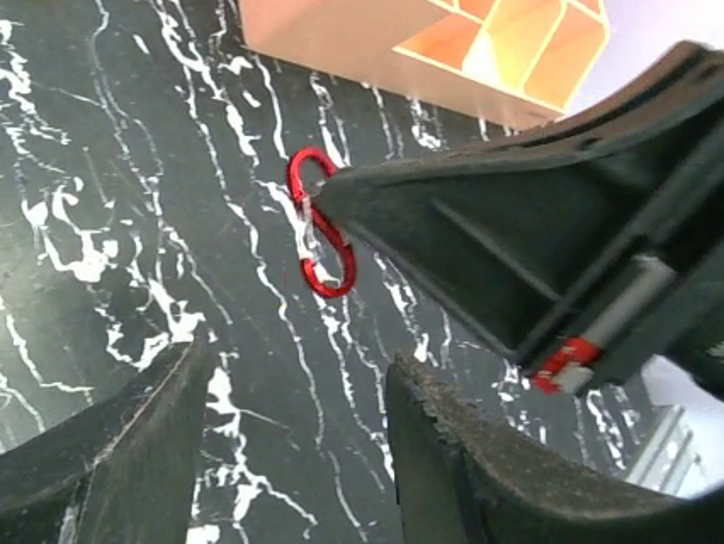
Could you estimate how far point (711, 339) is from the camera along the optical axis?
0.624ft

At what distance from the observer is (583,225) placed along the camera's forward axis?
7.49 inches

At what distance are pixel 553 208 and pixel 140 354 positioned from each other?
182mm

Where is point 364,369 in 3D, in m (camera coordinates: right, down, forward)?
(0.001, 0.056, 0.387)

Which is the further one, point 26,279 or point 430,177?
point 26,279

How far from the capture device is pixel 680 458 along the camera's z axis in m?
0.72

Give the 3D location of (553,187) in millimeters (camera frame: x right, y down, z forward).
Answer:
(53, -23, 190)

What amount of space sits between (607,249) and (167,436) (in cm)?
13.0

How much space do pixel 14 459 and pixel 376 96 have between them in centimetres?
40.7

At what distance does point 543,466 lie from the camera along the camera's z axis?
0.277ft

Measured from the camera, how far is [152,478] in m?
0.10

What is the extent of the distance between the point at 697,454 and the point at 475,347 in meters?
0.42

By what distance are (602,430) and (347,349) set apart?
12.91 inches

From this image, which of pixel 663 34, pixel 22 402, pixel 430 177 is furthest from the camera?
pixel 663 34

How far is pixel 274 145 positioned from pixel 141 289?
0.410 ft

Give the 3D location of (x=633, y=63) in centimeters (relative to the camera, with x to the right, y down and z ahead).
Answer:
(25.9, -20.0, 66.5)

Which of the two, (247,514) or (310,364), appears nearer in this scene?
(247,514)

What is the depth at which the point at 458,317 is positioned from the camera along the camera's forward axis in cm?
21.0

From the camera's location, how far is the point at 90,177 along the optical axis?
28.2cm

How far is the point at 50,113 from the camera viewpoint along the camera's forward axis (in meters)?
0.27

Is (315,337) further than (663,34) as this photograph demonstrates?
No

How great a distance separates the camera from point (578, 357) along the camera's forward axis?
192mm

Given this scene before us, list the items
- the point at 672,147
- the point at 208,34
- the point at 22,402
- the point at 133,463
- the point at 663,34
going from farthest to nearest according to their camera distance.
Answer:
1. the point at 663,34
2. the point at 208,34
3. the point at 22,402
4. the point at 672,147
5. the point at 133,463
